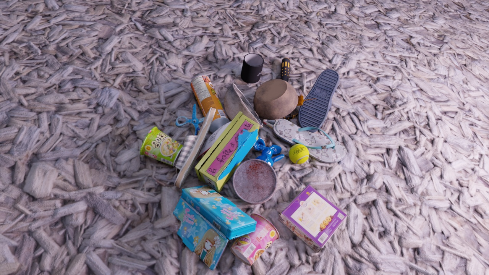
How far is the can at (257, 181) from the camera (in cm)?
103.7
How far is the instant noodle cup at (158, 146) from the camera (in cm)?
107.4
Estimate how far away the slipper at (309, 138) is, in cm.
118.9
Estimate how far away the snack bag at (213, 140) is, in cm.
110.5
